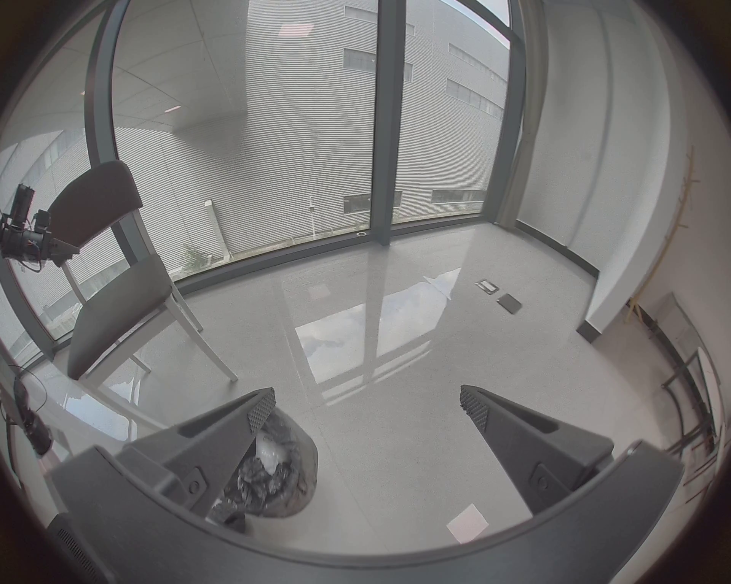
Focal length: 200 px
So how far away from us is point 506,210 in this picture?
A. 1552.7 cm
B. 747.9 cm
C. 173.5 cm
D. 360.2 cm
C

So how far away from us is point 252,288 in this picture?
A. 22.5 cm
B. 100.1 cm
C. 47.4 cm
B

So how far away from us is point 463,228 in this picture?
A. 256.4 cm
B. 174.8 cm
B

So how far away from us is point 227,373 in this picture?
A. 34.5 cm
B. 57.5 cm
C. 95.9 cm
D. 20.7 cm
B

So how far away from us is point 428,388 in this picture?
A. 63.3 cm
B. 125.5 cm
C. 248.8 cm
A

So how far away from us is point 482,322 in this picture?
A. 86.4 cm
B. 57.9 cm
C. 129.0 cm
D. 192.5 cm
A

